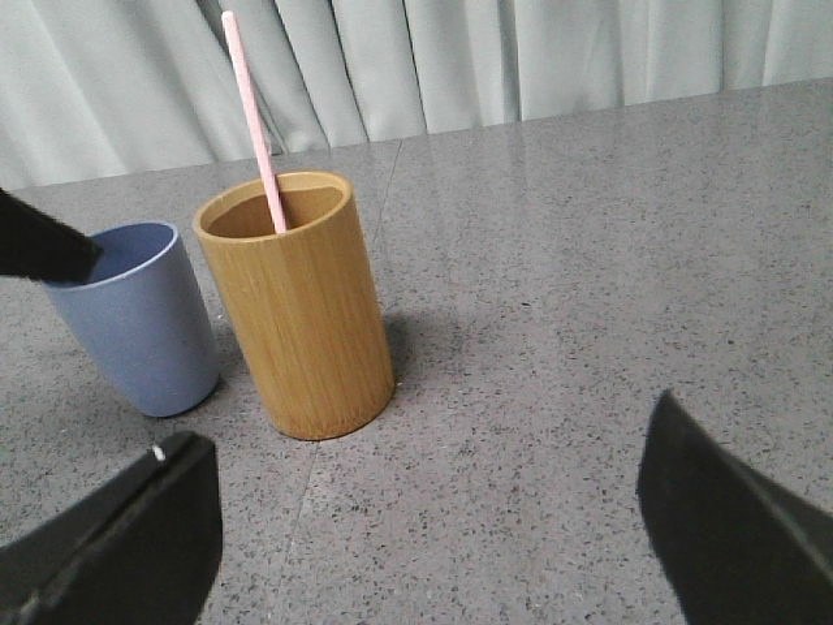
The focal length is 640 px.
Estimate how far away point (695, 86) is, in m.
0.70
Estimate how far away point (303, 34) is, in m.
0.70
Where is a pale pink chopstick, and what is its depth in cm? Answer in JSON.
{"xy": [229, 22], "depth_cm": 32.9}
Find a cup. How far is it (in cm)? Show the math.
Pixel: (296, 287)
Opposite edges: (233, 324), (374, 288)
Span in pixels = √((374 - 233)² + (324 - 288)²) = 146 px
Actual span ≈ 7.6 cm
Depth = focal length × actual span / span in pixels = 640 × 7.6 / 146 = 33.3 cm
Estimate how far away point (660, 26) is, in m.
0.67
